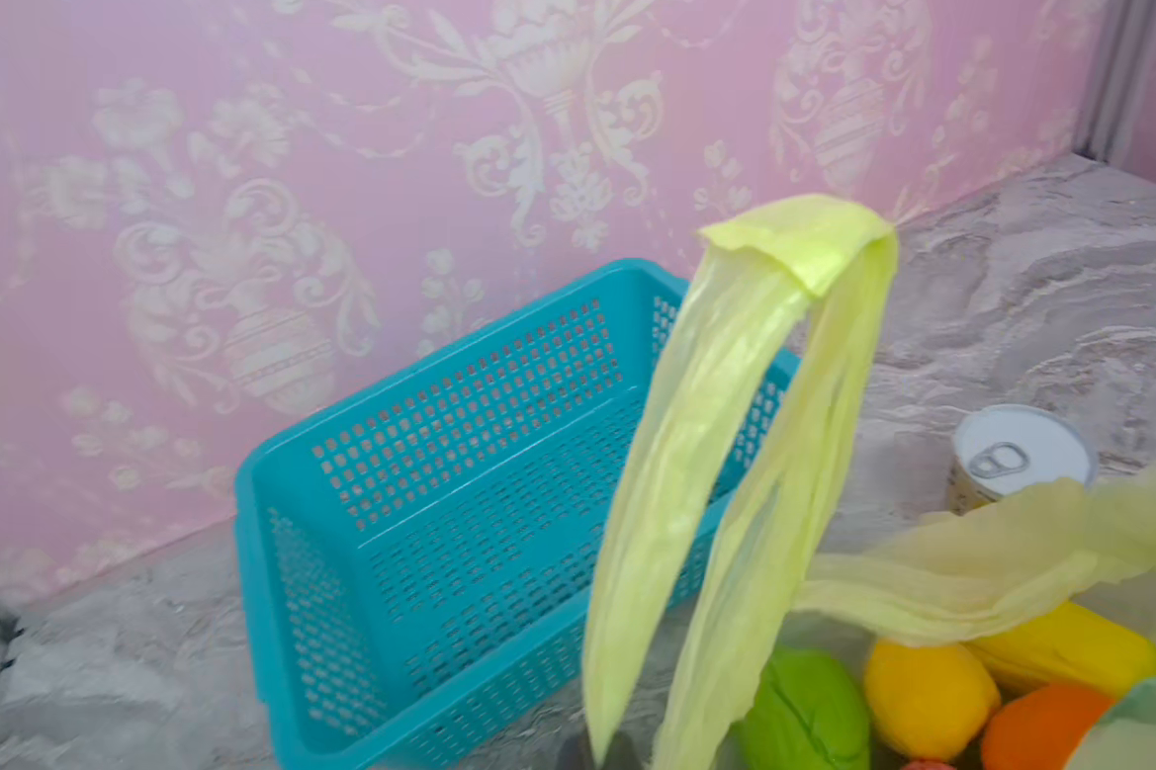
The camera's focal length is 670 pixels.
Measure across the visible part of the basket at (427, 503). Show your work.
Physical size ≈ 24.5 cm
Edge pixels: (403, 372), (566, 683)
Size in pixels = sqrt((566 - 403)^2 + (683 - 372)^2) = 351 px
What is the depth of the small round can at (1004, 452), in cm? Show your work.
Physical size ≈ 8.0 cm
Edge pixels: (950, 465), (1081, 435)
Size in pixels = sqrt((1081 - 950)^2 + (465 - 435)^2) = 134 px
Depth = focal length * physical size / size in pixels = 670 * 8.0 / 134 = 40.0 cm
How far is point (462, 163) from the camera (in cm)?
52.9
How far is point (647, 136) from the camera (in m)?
0.57
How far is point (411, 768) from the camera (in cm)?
36.7
